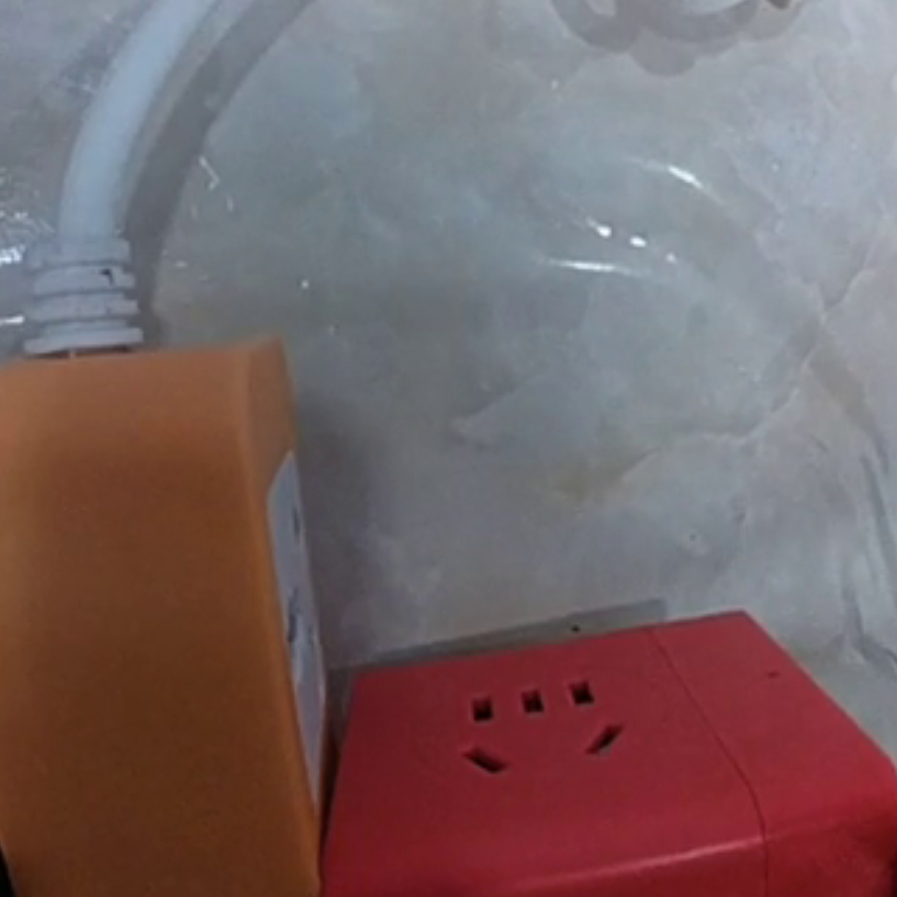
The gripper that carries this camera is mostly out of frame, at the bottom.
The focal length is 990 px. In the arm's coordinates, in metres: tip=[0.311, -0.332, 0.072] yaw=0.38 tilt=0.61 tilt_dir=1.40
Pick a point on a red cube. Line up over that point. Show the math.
Red cube: pixel (618, 839)
Spot straight below the gripper: (469, 867)
Offset right in the image ≈ 0.011 m
Offset up in the image ≈ 0.006 m
Image right, in the arm's axes = (cos(yaw), sin(yaw)) = (cos(0.38), sin(0.38)) = (0.929, 0.371)
Image up, in the arm's axes = (-sin(yaw), cos(yaw)) = (-0.371, 0.929)
Move = offset right × image right + offset up × image up = 0.011 × (0.929, 0.371) + 0.006 × (-0.371, 0.929) = (0.008, 0.010) m
Target = tip + move = (0.311, -0.332) + (0.008, 0.010) = (0.319, -0.322) m
Length of the move = √(0.008² + 0.010²) = 0.013 m
Lined up to begin with (within 0.02 m)? 0.013 < 0.02, so yes
